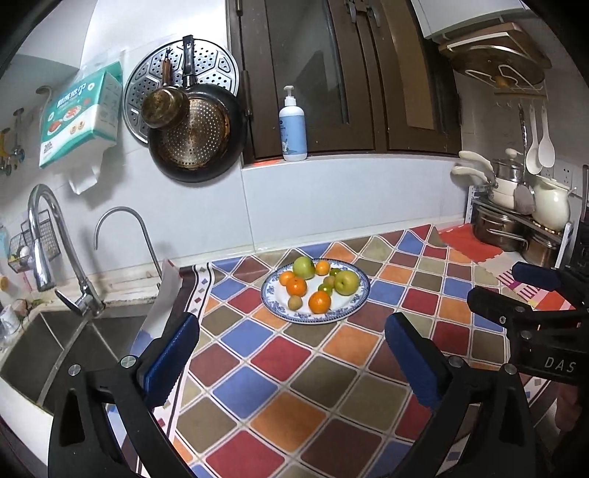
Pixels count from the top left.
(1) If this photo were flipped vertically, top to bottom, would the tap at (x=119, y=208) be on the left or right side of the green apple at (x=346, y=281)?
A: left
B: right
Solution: A
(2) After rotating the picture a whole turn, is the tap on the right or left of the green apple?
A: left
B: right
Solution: A
